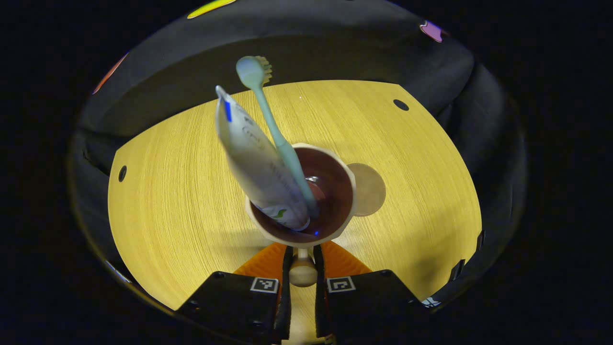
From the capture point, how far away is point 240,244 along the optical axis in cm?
20.7

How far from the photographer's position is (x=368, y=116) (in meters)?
0.312

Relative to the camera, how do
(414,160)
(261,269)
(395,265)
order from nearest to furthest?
(261,269)
(395,265)
(414,160)

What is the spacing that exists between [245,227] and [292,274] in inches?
6.09

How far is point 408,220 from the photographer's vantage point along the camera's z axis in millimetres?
232

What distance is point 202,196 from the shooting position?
230 millimetres

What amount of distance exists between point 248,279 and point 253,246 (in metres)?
0.156

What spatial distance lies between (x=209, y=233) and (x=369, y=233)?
0.270m

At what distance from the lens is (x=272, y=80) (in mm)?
330

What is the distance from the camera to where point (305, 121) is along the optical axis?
0.299 metres

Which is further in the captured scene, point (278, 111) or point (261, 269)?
point (278, 111)

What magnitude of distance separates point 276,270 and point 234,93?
1.457 ft

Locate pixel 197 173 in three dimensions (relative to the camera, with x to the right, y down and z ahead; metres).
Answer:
(-0.211, -0.006, 0.246)

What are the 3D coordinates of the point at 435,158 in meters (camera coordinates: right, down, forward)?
(0.328, -0.049, 0.284)

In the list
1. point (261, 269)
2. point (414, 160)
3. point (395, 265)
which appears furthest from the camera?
point (414, 160)

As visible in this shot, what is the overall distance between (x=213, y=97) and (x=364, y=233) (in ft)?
1.633

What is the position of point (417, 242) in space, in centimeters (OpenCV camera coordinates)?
(22.1, 15.0, 21.5)

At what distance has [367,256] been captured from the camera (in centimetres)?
20.3

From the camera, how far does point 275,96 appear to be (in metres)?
0.325

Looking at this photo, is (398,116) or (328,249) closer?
(328,249)

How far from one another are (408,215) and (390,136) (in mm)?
196

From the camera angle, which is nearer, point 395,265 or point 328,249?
point 328,249

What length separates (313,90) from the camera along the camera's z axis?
0.339 metres
